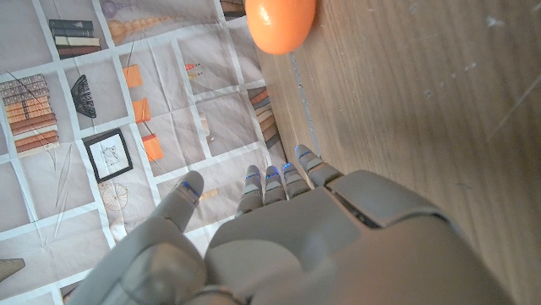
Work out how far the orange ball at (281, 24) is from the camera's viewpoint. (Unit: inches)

~7.0 inches

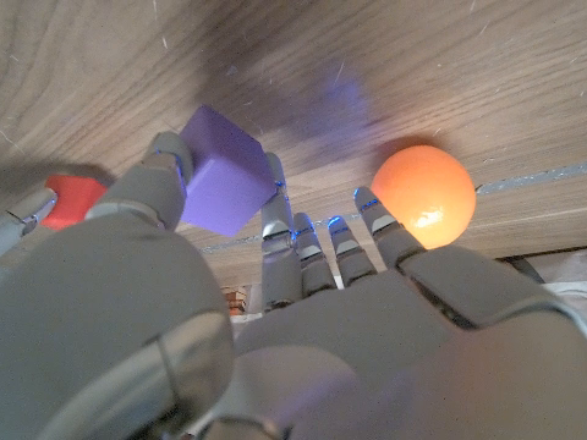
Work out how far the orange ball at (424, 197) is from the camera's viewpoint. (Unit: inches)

~6.6 inches

